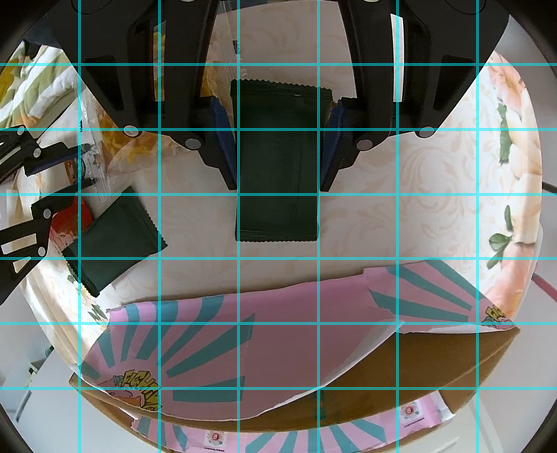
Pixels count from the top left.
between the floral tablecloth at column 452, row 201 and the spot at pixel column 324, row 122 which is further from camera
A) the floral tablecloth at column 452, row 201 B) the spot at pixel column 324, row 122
A
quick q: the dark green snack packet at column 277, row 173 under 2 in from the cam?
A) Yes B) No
B
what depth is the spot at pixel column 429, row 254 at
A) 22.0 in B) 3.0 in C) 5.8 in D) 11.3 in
C
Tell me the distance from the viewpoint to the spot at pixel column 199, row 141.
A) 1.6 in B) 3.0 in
B
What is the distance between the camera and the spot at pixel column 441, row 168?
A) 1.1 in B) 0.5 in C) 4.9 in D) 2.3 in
C
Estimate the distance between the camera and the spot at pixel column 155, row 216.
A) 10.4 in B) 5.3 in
B
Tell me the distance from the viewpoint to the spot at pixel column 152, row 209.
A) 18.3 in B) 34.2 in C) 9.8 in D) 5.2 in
D
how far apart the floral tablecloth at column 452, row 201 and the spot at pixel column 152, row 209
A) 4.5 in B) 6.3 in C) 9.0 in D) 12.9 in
C
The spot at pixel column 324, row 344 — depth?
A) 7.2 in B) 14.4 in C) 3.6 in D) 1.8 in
C
